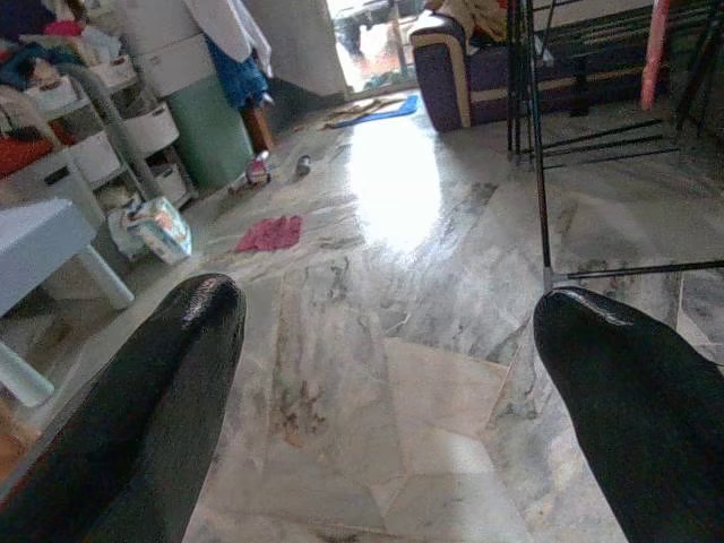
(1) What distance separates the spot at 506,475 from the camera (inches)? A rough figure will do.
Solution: roughly 33 inches
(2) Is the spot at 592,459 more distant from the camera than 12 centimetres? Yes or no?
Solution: no
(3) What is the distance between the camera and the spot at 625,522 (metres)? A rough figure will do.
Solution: roughly 0.08 metres
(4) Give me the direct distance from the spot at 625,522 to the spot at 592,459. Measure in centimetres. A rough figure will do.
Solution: roughly 1 centimetre
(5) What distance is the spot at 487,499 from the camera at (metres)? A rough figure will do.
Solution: roughly 0.81 metres
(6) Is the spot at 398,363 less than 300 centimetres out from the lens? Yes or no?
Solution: yes
